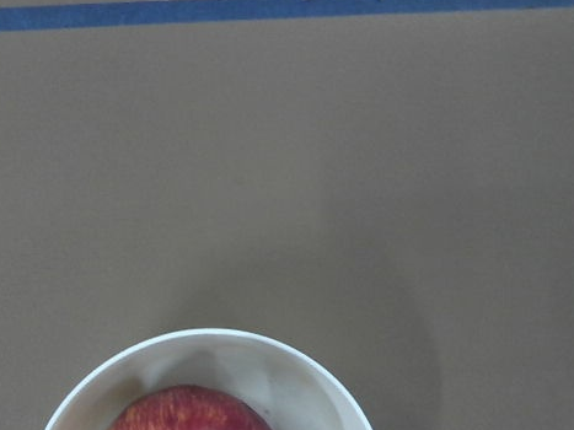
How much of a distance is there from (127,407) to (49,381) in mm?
47

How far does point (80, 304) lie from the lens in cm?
22.1

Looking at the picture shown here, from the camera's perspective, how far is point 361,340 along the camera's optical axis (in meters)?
0.231

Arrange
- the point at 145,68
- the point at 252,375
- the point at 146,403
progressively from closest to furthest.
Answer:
the point at 146,403 < the point at 252,375 < the point at 145,68

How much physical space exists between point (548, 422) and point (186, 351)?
15.2 cm

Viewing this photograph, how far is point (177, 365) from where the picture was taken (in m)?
0.201

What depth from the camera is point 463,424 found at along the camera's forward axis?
0.232m

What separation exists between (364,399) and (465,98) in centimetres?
13.1

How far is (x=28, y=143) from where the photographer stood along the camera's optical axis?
8.82 inches

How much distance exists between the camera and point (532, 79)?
24.8 centimetres

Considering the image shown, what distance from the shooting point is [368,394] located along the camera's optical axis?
9.02 inches

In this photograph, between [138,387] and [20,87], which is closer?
[138,387]

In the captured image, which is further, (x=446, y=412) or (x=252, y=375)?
(x=446, y=412)

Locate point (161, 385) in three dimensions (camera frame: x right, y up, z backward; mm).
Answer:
(-45, -61, -200)

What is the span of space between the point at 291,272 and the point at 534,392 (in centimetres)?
11.1

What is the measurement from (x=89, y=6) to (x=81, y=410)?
0.514 feet

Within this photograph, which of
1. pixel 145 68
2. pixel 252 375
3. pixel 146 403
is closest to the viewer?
pixel 146 403

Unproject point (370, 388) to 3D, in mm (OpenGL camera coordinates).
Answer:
(34, -70, -230)

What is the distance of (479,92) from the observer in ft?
0.803

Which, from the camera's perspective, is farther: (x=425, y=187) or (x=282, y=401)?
(x=425, y=187)

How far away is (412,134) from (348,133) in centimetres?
2.7

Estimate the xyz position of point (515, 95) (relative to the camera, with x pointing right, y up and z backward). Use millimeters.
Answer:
(95, 50, -246)

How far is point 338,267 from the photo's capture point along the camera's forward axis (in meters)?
0.233
